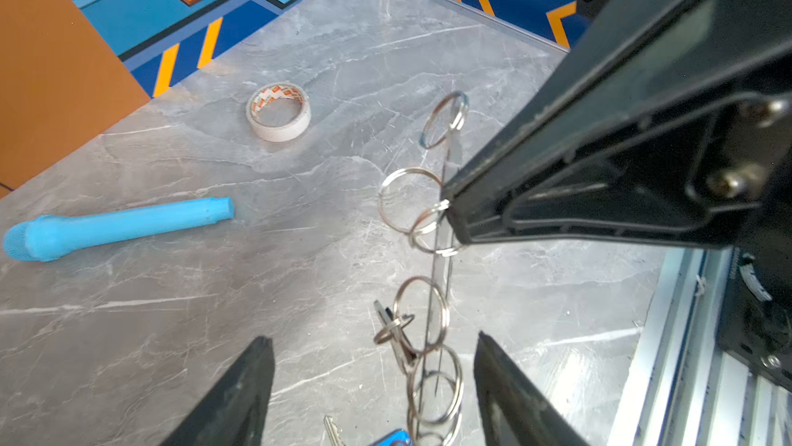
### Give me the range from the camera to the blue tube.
13.1 in

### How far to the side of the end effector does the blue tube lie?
Left by 14.0 in

